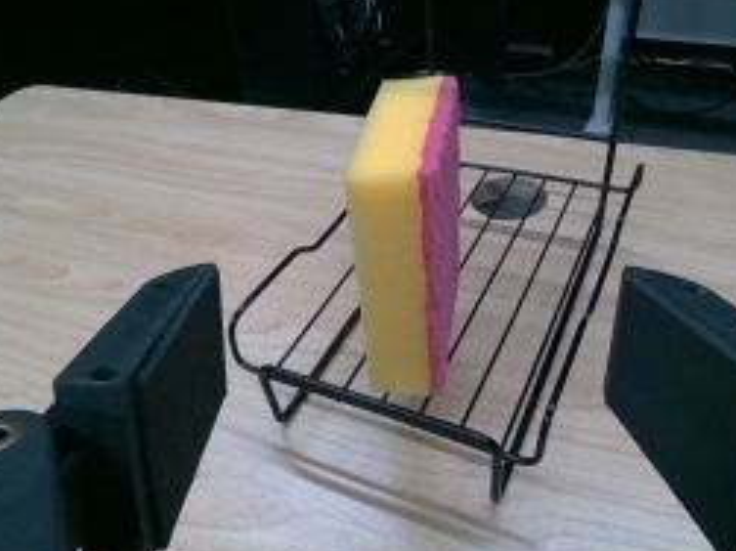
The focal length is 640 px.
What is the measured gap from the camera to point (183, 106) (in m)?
0.598

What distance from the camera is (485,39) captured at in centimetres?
156.7

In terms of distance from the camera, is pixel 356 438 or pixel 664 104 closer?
pixel 356 438

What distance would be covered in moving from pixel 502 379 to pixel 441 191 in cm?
13.5

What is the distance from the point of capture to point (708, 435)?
7.7cm

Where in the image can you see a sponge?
[406,238]

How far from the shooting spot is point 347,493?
0.904ft

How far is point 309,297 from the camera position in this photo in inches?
14.80

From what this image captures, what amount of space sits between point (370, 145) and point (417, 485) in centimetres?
14.9

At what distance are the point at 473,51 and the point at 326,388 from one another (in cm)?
148.9

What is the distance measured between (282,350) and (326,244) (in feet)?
0.300

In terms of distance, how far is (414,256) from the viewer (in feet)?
0.702

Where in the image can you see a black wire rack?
(508, 300)

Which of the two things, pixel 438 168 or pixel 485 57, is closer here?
pixel 438 168

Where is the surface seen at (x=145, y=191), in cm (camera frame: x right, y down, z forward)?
(-17.1, -6.4, 49.0)

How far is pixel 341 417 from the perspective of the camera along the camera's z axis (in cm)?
30.6

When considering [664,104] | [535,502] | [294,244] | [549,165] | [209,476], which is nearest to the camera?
[535,502]

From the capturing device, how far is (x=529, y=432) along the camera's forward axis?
28.7 centimetres

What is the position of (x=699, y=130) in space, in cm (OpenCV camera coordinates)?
(83.3, -36.5, 160.4)
